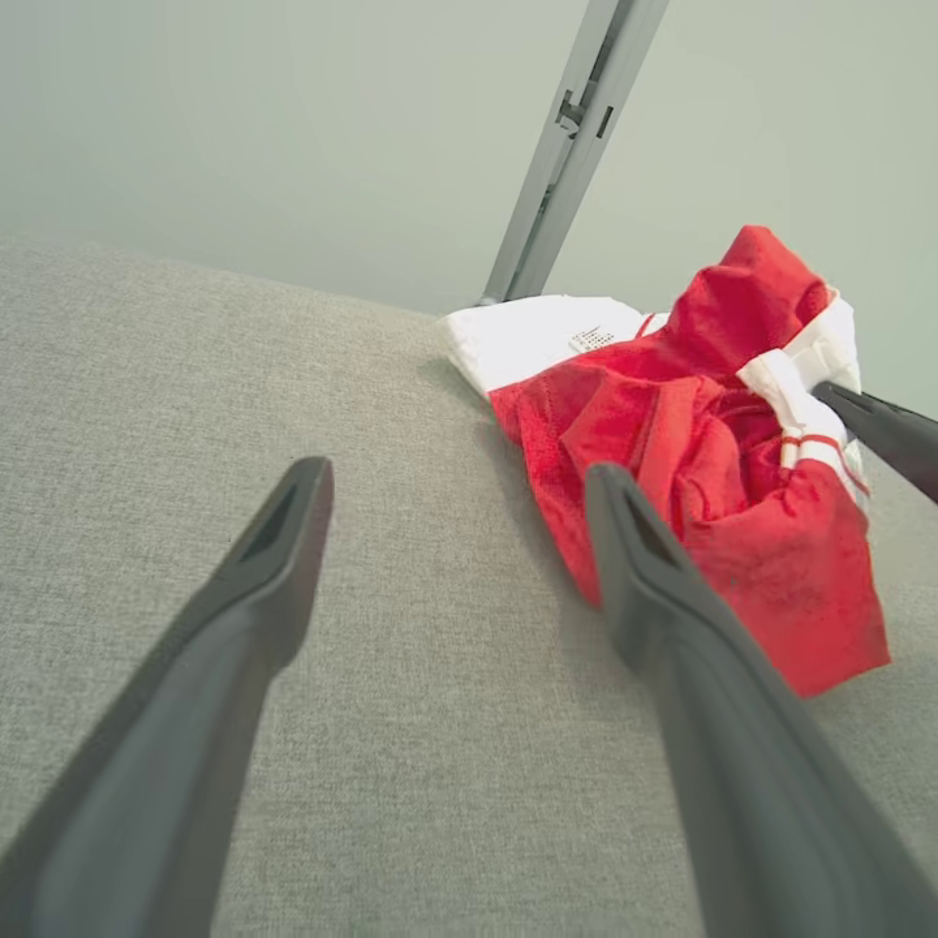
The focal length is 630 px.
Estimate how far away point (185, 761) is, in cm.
6.0
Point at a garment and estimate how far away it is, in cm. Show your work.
Location: (684, 405)
Endpoints: (658, 330), (826, 688)
Size in the image = √((826 - 658)² + (688 - 330)²) = 395 px
Real size ≈ 16.6 cm
Depth = focal length × real size / size in the image = 630 × 16.6 / 395 = 26.5 cm
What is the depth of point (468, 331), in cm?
36.7
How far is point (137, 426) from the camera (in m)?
0.27
